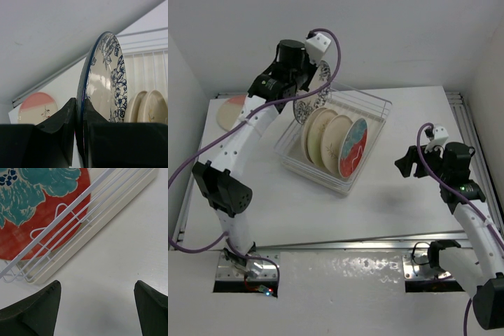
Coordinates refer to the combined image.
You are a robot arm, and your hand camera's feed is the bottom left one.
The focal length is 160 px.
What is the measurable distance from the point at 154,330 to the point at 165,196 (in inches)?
12.98

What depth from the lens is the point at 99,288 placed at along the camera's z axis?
1.088 ft

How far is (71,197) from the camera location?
0.301 metres

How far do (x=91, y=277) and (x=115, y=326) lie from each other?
0.352 ft

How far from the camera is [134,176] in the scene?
14.05 inches

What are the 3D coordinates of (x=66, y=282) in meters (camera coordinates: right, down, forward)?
(-0.037, 0.067, 0.361)

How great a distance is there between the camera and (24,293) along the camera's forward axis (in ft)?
1.285

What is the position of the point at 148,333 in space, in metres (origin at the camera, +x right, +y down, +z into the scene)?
(0.043, 0.054, 0.102)

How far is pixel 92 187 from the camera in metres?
0.241

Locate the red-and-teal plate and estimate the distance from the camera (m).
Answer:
(18, 207), 0.269 m

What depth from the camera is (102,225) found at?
0.346 meters

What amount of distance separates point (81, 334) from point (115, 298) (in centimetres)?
9.8

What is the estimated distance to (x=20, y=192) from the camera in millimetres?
257

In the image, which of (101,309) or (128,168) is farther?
(128,168)

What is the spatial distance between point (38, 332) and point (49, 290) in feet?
0.099

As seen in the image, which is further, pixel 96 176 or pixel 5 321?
pixel 96 176

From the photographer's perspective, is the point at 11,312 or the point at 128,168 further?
the point at 128,168

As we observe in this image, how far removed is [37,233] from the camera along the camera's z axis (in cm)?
29.5
